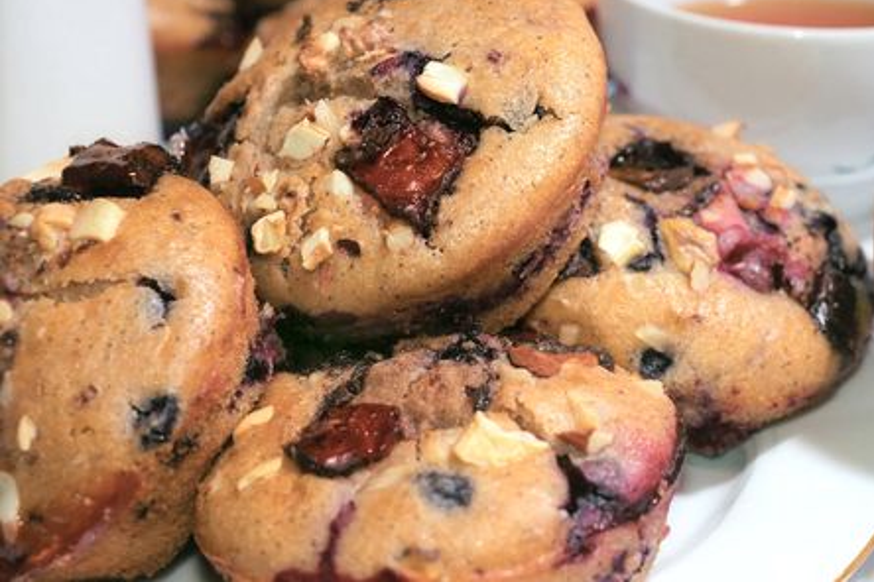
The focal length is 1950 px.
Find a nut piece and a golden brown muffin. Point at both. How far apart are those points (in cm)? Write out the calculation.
Nut piece: at (495, 443), depth ~ 32.4 cm
Golden brown muffin: at (414, 152), depth ~ 35.2 cm
Offset across the image ~ 5.2 cm
Depth offset = 35.2 - 32.4 = 2.8 cm
Total distance = sqrt(offset across the image**2 + depth offset**2) = sqrt(5.2**2 + 2.8**2) = 5.9 cm
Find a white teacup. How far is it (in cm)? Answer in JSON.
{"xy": [806, 67], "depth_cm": 43.0}
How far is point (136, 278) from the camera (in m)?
0.338
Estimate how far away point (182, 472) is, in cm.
33.7
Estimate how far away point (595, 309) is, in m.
0.361
